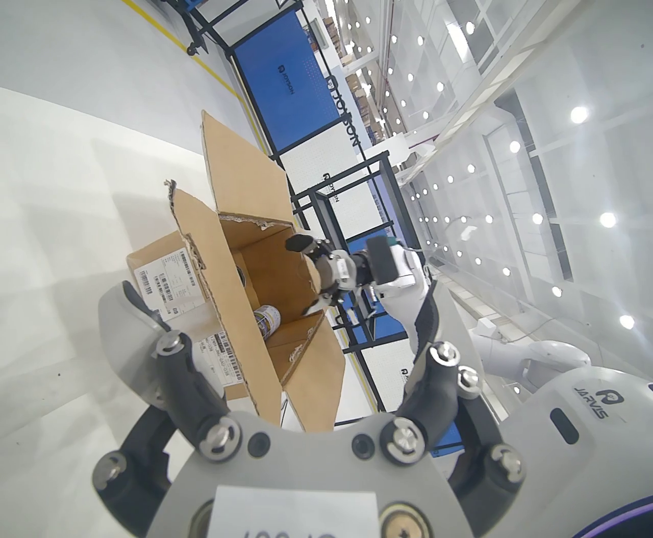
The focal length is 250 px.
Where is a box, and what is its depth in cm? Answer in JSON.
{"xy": [273, 269], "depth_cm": 60.9}
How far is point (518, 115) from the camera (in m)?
3.87
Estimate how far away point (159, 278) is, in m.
0.32
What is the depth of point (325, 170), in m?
3.15
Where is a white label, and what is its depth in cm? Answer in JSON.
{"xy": [169, 286], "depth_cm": 31.8}
